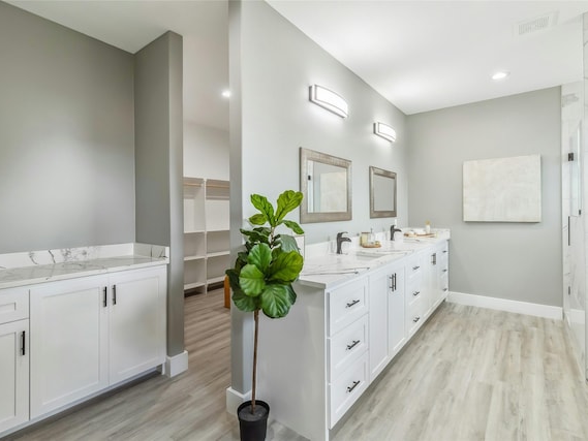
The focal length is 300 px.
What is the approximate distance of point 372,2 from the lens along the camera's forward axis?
82.1 inches

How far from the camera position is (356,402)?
6.70ft

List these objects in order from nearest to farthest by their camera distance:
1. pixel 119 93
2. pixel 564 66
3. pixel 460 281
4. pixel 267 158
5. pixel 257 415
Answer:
pixel 257 415 → pixel 267 158 → pixel 119 93 → pixel 564 66 → pixel 460 281

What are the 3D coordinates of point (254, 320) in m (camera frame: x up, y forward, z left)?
(-0.60, 1.78, 0.24)

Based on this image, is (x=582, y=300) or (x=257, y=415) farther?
(x=582, y=300)

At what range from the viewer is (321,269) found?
6.47ft

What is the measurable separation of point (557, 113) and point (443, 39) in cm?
208

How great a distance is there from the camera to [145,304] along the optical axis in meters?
2.25

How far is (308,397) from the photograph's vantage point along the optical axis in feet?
5.51

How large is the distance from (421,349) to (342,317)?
1579 mm

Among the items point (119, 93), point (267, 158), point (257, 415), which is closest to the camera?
point (257, 415)

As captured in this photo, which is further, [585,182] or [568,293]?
[568,293]

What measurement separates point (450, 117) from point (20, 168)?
4.77 m

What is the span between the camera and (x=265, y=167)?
2080mm

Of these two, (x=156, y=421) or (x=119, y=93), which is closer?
(x=156, y=421)

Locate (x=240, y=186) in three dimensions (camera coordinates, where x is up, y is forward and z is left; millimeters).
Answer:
(220, 1908, 350)

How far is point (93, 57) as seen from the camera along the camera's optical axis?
7.91 ft

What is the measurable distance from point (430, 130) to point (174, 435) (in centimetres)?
457

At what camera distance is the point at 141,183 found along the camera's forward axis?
2.60 meters

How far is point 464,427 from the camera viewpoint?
71.7 inches

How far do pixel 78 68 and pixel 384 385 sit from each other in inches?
136

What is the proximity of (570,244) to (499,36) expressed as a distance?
227cm

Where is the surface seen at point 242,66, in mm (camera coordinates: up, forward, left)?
(993, 1904, 336)
